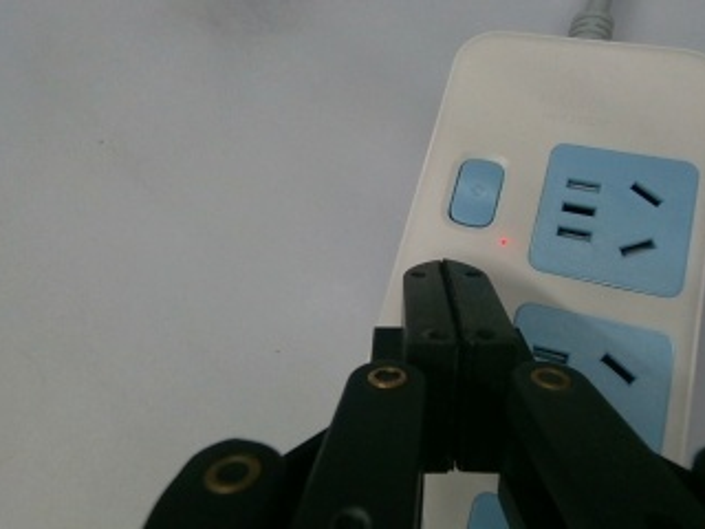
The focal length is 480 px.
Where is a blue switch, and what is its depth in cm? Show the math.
Position in the image: (481, 175)
Opposite edges: (468, 225), (484, 161)
Apparent size = √((484 - 468)² + (225 - 161)²) = 66 px
Physical size ≈ 1.7 cm
Depth = focal length · physical size / apparent size = 480 · 1.7 / 66 = 12.4 cm
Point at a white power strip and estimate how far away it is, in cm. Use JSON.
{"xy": [565, 197], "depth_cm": 11.5}
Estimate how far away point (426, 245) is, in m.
0.119
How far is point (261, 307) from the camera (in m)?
0.152
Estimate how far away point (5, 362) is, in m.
0.165
